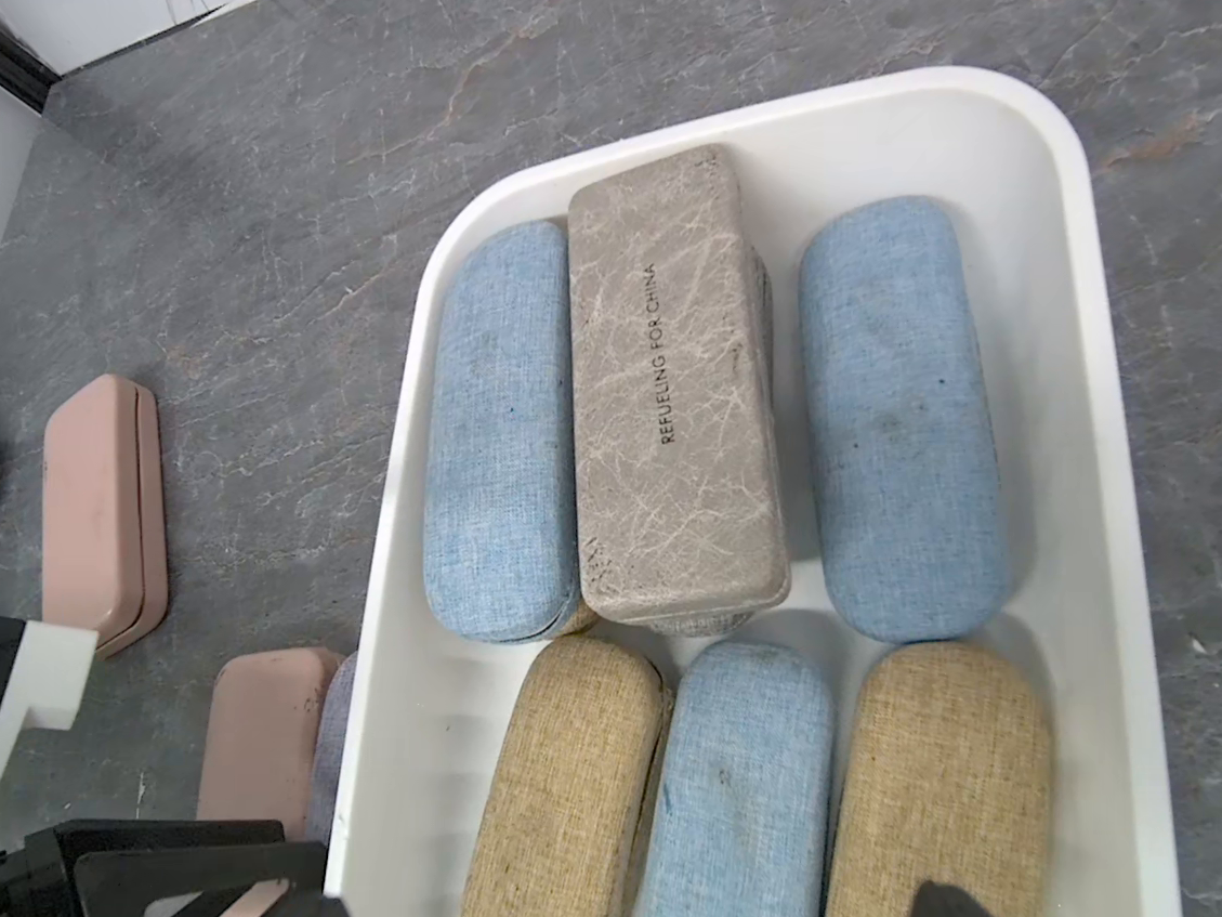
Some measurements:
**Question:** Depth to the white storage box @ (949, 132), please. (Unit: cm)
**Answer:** 25.1 centimeters

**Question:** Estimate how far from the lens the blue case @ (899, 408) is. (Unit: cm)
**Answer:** 25.4 centimeters

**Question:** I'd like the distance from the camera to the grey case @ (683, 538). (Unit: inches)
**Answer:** 9.2 inches

